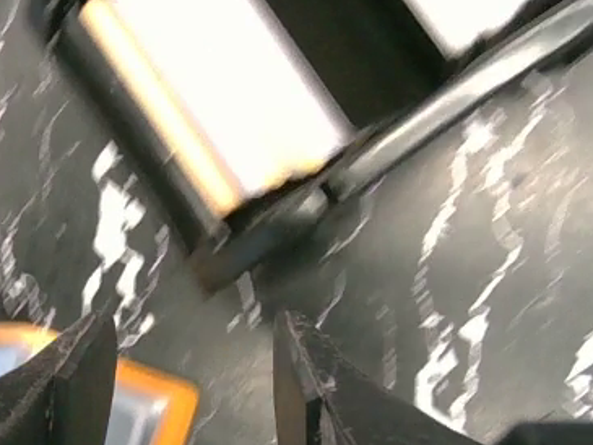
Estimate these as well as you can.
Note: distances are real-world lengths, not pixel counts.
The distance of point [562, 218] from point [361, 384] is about 179 millimeters.
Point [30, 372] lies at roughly 103 millimeters from the camera.
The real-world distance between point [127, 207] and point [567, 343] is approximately 170 millimeters.
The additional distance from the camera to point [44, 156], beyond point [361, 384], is 175 millimeters.
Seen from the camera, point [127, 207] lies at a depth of 273 millimeters.
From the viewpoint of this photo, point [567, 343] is 258 millimeters away.
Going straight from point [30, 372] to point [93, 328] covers 26 millimeters.
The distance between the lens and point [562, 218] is 258 millimeters.
